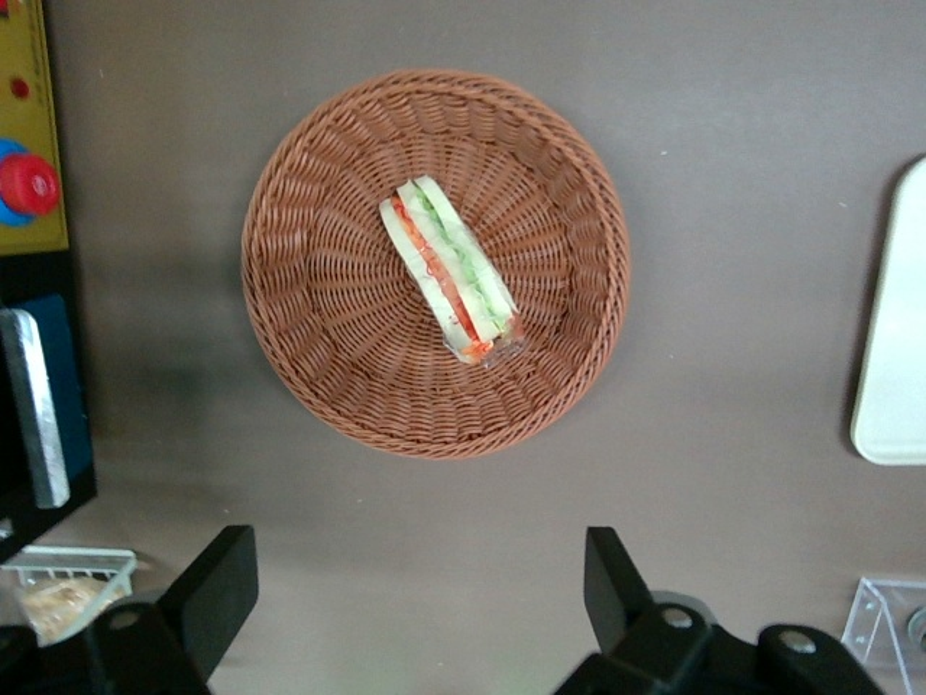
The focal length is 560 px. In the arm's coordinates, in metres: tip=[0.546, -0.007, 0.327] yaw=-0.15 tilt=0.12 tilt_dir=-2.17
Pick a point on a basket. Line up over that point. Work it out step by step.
Basket: pixel (304, 290)
Going straight down, the gripper lands at: (463, 346)
Gap right in the picture ~ -0.138 m
Gap up in the picture ~ 0.020 m
Picture right, in the arm's axes = (cos(yaw), sin(yaw)) = (cos(-0.15), sin(-0.15)) = (0.989, -0.149)
Picture up, in the arm's axes = (-sin(yaw), cos(yaw)) = (0.149, 0.989)
Move = gap right * picture right + gap up * picture up = -0.138 * (0.989, -0.149) + 0.020 * (0.149, 0.989) = (-0.134, 0.040) m
Goal = tip + move = (0.546, -0.007) + (-0.134, 0.040) = (0.412, 0.033) m
Length of the move = sqrt((-0.134)**2 + 0.040**2) = 0.140 m
Lined up before moving (within 0.02 m)? 0.140 >= 0.02, so no
